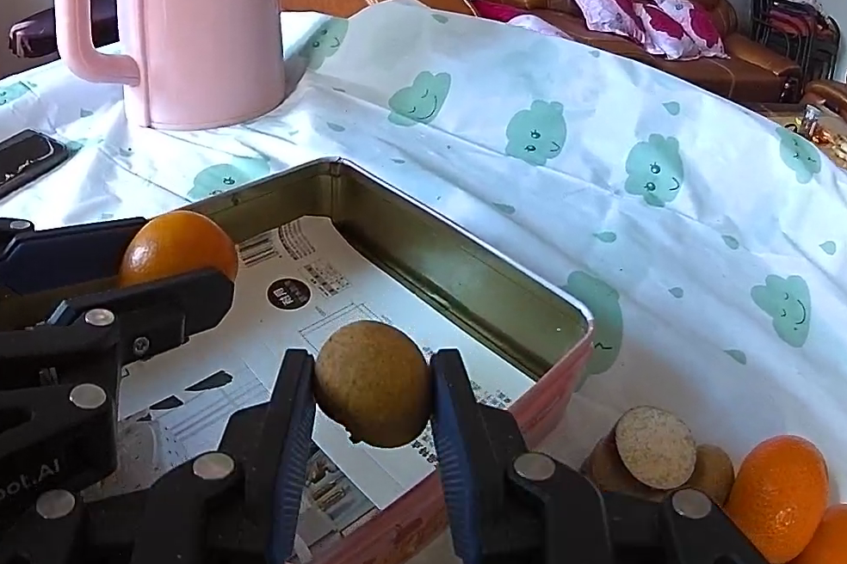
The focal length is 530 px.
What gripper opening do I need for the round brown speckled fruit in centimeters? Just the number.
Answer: 2.9
